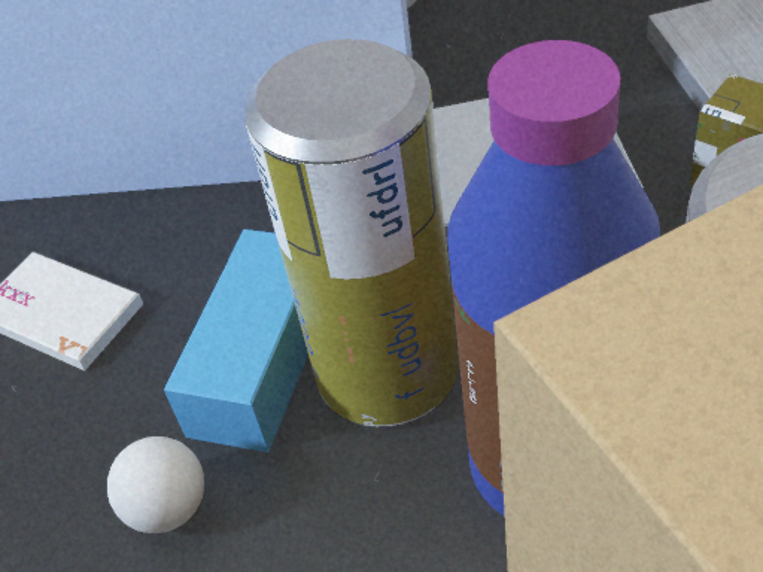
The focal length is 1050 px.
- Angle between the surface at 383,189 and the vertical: 0 deg
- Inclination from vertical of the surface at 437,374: 0 deg
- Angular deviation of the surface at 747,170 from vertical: 90 deg
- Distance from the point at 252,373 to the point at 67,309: 105 mm
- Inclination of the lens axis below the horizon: 48 deg
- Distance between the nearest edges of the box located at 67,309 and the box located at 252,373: 43 mm
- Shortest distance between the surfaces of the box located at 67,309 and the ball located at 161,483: 60 mm
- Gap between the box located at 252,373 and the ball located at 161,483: 12 mm
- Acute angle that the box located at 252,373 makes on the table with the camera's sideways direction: 74 deg
